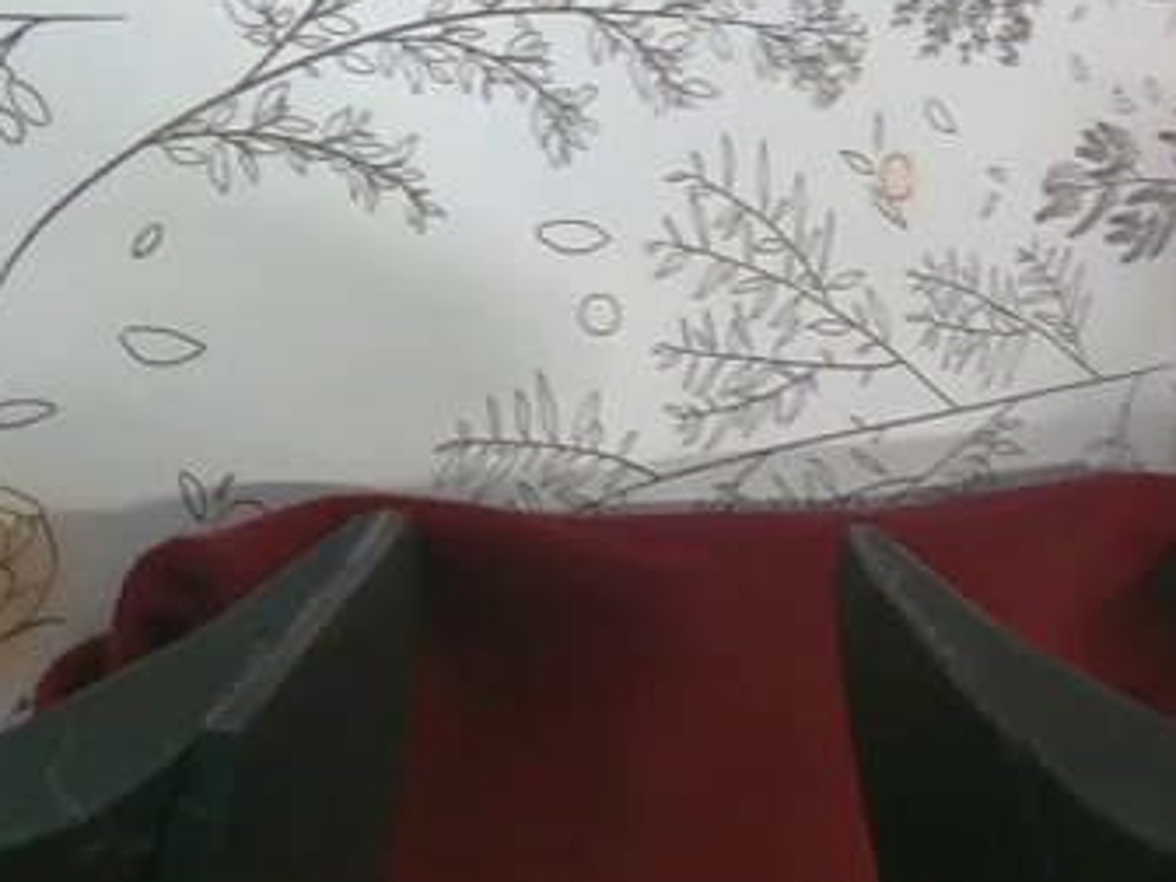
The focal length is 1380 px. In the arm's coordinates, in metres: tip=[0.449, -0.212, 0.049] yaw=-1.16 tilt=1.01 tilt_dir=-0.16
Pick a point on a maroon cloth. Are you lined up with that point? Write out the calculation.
Maroon cloth: at (621, 866)
Going straight down, the gripper lands at: (484, 521)
Gap right in the picture ≈ 0.020 m
Gap up in the picture ≈ -0.049 m
Picture right, in the arm's axes = (cos(yaw), sin(yaw)) = (cos(-1.16), sin(-1.16)) = (0.399, -0.917)
Picture up, in the arm's axes = (-sin(yaw), cos(yaw)) = (0.917, 0.399)
Move = gap right * picture right + gap up * picture up = 0.020 * (0.399, -0.917) + (-0.049) * (0.917, 0.399) = (-0.037, -0.038) m
Goal = tip + move = (0.449, -0.212) + (-0.037, -0.038) = (0.412, -0.250) m
Distance to move = sqrt((-0.037)^2 + (-0.038)^2) = 0.053 m
Lined up (within 0.02 m)? 0.053 >= 0.02, so no
